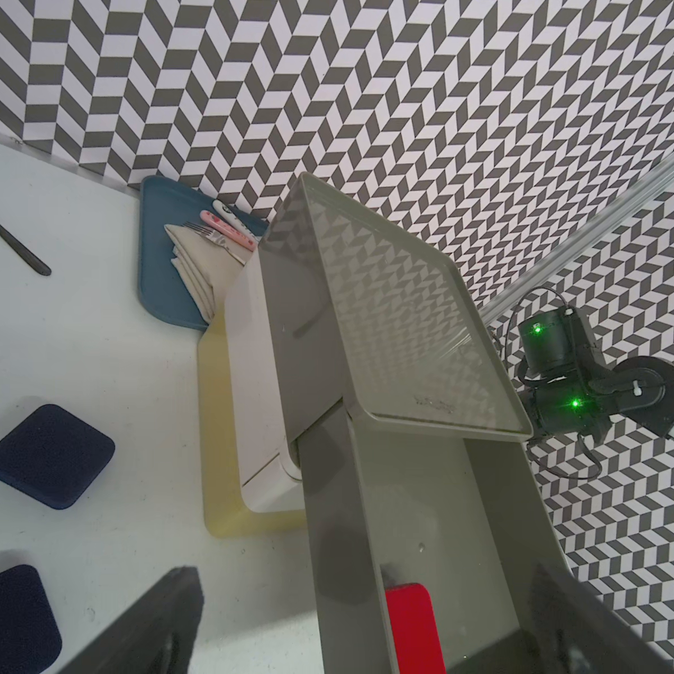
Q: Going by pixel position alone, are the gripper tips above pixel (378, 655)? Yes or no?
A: Yes
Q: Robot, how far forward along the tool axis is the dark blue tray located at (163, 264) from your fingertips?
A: 35.7 cm
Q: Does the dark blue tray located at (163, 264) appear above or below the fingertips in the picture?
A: Above
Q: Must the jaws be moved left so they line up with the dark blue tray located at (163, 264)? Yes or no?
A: Yes
